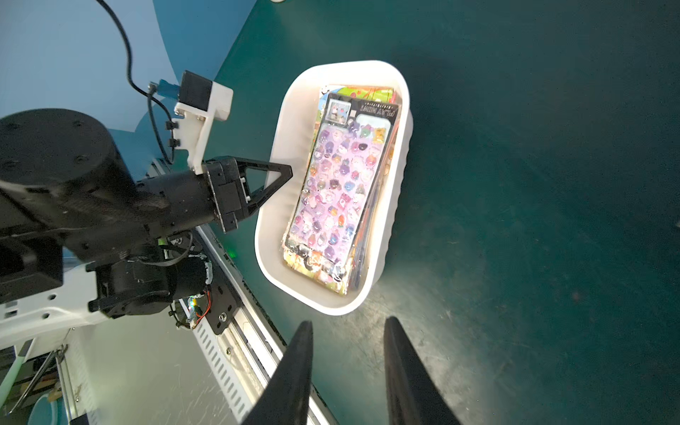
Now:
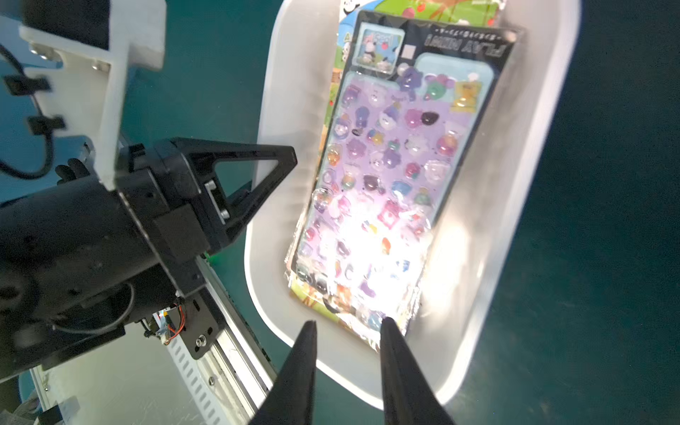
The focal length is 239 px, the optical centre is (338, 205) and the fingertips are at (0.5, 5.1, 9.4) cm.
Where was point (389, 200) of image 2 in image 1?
[343, 193]
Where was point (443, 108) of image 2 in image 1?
[369, 141]
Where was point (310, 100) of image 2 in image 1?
[302, 139]
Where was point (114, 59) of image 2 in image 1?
[208, 115]
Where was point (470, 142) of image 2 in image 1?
[381, 158]
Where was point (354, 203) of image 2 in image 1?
[324, 197]
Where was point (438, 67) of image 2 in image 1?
[366, 121]
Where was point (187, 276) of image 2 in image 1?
[229, 220]
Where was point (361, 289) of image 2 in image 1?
[326, 251]
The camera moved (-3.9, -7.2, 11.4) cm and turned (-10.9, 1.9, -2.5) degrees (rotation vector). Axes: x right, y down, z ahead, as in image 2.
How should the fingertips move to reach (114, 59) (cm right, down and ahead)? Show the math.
Match in image 1: (208, 115)
Lens distortion: small
With the camera's turn undone = (208, 115) rotated by (10.9, -1.9, 2.5) degrees = (189, 49)
Disparity in x = 189 - 114 = 75 px
Pixels from centre = 189 - 338 = -149 px
Depth = (focal length * move right - pixels from centre * move ahead) / disparity = (239 * (-3.9) - (-149) * 11.4) / 75 = (-932.1 - (-1698.6)) / 75 = 766.5 / 75 = 10.2 cm
Right of the camera ≈ -9.7 cm
Down from the camera ≈ -5.8 cm
Offset = (right, down, depth) - fingertips = (-9.7, -5.8, 10.2) - (0.5, 5.1, 9.4) = (-10.2, -10.9, 0.8) cm
Between the fingers? no
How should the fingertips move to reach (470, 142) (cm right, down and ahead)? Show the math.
Match in image 1: (381, 158)
Lens distortion: small
With the camera's turn undone = (381, 158) rotated by (10.9, -1.9, 2.5) degrees = (378, 111)
Disparity in x = 378 - 470 = -92 px
Pixels from centre = 378 - 338 = 40 px
Depth = (focal length * move right - pixels from centre * move ahead) / disparity = (239 * (-3.9) - 40 * 11.4) / (-92) = (-932.1 - 456) / (-92) = -1388.1 / (-92) = 15.1 cm
Right of the camera ≈ 8.4 cm
Down from the camera ≈ -3.7 cm
Offset = (right, down, depth) - fingertips = (8.4, -3.7, 15.1) - (0.5, 5.1, 9.4) = (7.9, -8.8, 5.7) cm
Between the fingers? no
